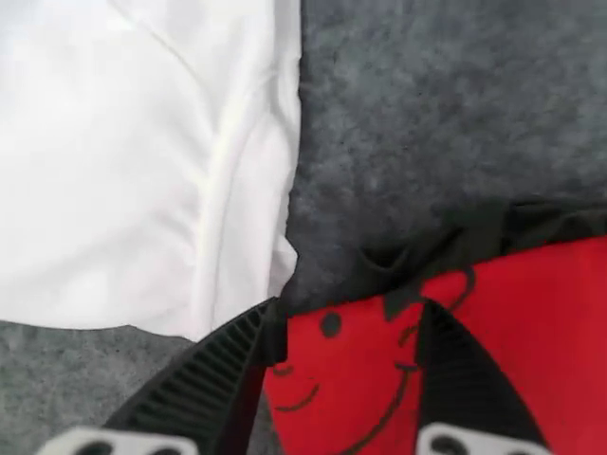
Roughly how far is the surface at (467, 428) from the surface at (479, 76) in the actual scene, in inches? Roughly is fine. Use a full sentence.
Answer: The vector from the surface at (467, 428) to the surface at (479, 76) has a length of 5in.
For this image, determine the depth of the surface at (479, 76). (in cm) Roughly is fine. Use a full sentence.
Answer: The surface at (479, 76) appears at a camera distance of 16cm.
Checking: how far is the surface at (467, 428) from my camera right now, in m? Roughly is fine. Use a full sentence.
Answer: The distance from the camera to the surface at (467, 428) is 0.08m.
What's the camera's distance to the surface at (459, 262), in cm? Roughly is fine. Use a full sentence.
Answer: The distance between the lens and the surface at (459, 262) is 15cm.
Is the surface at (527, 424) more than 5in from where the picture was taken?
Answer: Nope.
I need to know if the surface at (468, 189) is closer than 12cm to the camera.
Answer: Nope.
